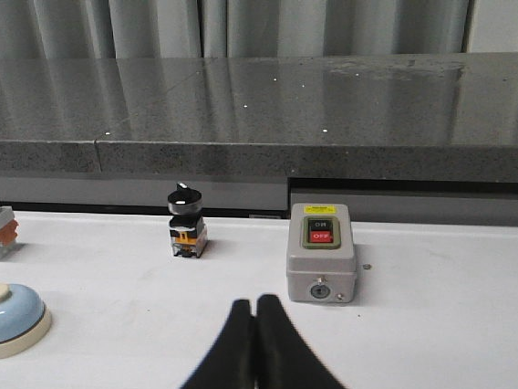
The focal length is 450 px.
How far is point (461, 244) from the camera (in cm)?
47.5
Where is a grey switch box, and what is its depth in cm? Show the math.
Pixel: (322, 274)
Edges: (287, 253), (354, 253)
Size in the image = 354 − 287 = 67 px
True size ≈ 5.5 cm
Depth = focal length × true size / size in the image = 450 × 5.5 / 67 = 36.9 cm
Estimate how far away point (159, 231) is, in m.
0.525
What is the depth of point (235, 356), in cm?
8.3
